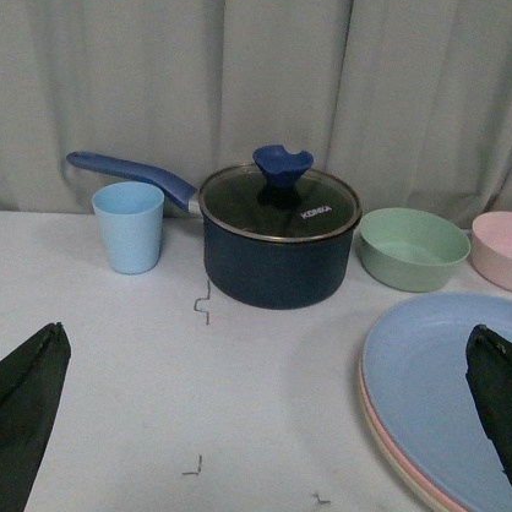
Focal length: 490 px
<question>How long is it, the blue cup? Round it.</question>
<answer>approx. 10 centimeters</answer>
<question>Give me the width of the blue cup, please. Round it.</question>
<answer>approx. 6 centimeters</answer>
